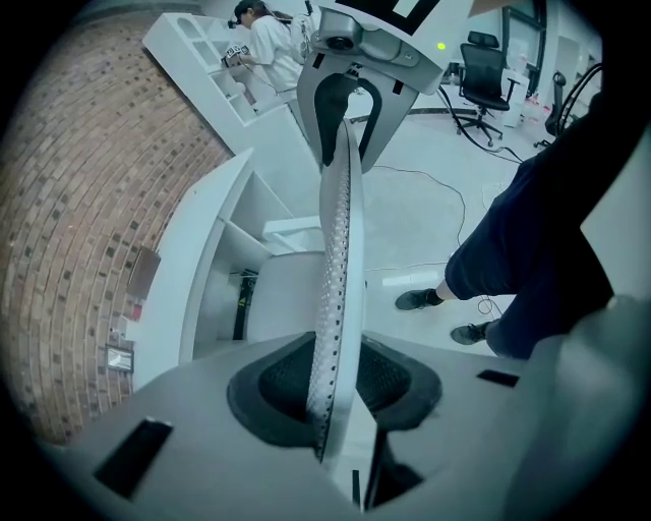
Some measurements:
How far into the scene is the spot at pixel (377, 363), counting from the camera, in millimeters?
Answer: Roughly 69mm.
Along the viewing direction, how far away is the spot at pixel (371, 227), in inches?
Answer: Roughly 40.1in.
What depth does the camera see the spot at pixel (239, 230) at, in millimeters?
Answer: Roughly 549mm.
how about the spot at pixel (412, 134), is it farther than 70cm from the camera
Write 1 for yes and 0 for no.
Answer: 1
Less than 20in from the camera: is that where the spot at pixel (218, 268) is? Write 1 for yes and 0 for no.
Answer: 0
